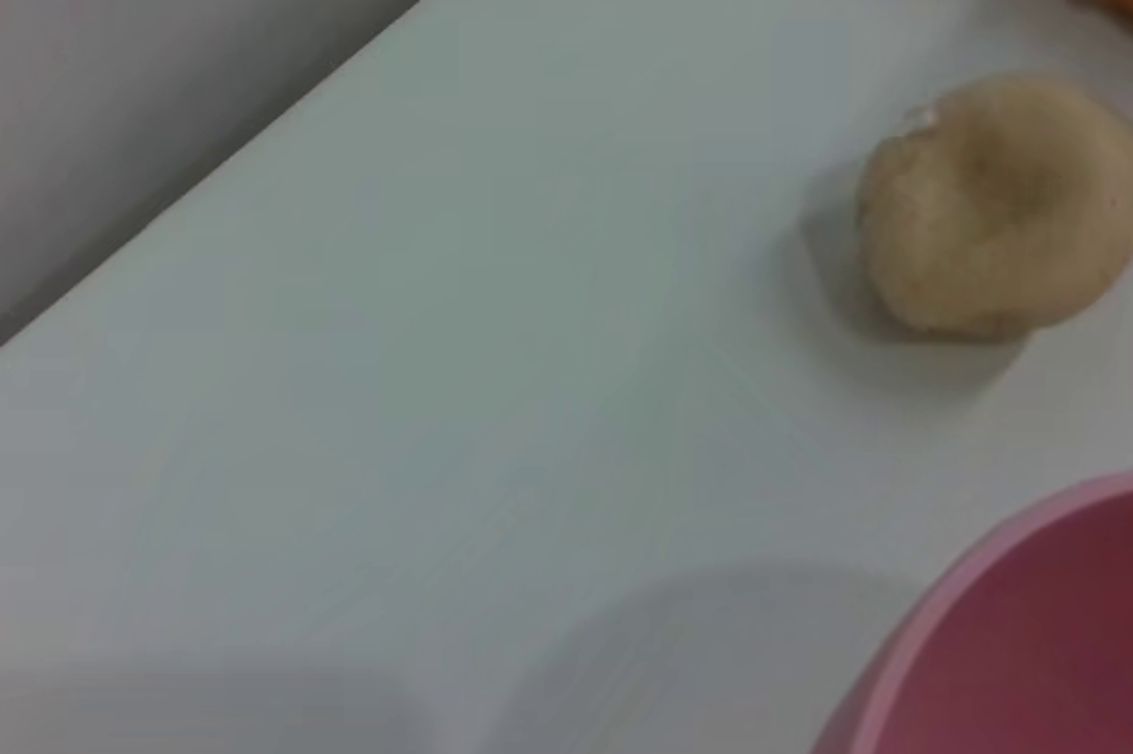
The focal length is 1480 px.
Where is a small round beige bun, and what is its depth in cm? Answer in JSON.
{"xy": [1007, 208], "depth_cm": 30.7}
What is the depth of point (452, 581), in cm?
30.9
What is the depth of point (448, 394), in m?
0.335
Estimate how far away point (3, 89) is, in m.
0.338
